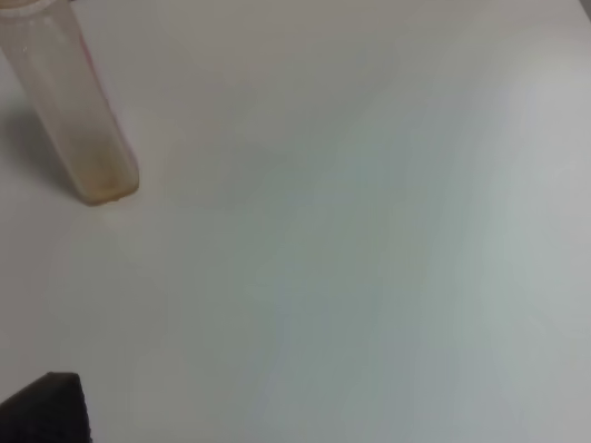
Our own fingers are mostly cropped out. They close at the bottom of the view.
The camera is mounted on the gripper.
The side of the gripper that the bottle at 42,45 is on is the left.
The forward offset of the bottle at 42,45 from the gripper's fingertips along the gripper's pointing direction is 11.1 in.
